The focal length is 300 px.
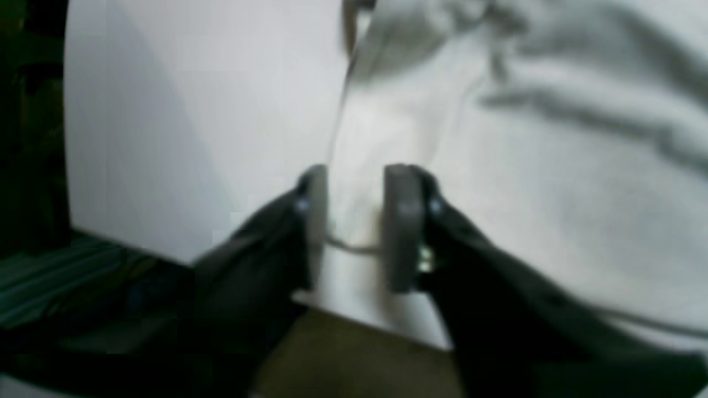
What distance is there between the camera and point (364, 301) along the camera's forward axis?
17.8cm

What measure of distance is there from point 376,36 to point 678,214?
0.501ft

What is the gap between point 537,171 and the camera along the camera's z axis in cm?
13.5

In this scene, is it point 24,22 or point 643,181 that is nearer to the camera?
point 643,181

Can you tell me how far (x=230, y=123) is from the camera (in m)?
0.182

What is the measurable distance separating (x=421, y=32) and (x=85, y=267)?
0.580 metres

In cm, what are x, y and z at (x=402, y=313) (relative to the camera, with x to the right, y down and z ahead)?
(2.4, 6.4, 17.1)

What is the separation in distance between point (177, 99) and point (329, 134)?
4.15 inches

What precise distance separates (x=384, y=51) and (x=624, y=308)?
164mm

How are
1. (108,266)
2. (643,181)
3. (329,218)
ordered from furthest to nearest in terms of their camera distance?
(108,266)
(329,218)
(643,181)

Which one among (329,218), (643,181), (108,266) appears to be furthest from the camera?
(108,266)

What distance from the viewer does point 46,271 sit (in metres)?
0.409

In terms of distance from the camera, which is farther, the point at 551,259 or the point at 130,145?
the point at 130,145

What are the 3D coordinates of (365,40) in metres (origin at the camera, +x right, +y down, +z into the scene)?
(0.003, -0.080, 0.148)

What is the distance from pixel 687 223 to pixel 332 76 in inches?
6.75

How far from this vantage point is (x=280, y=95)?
0.168 m

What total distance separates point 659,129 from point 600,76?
0.102 ft

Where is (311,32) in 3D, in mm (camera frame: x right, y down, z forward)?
(-25, -88, 156)

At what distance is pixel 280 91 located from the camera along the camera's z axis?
0.168 m

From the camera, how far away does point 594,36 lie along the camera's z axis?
0.120 metres

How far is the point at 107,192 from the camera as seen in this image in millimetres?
220

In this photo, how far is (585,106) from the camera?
125 millimetres
